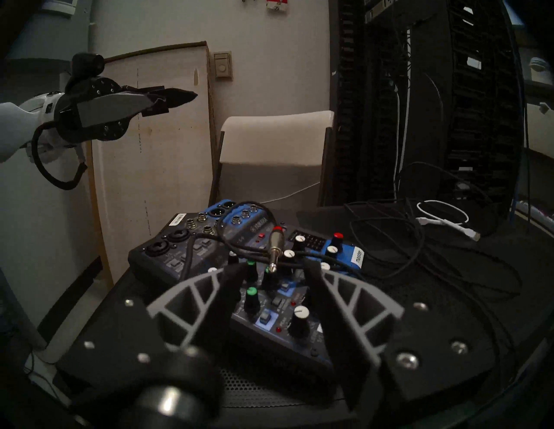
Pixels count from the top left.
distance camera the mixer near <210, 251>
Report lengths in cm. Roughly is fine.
roughly 19 cm

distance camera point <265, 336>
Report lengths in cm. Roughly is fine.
roughly 13 cm

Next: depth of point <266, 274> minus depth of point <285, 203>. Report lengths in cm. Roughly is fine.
roughly -109 cm

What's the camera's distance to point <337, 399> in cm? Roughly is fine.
roughly 11 cm

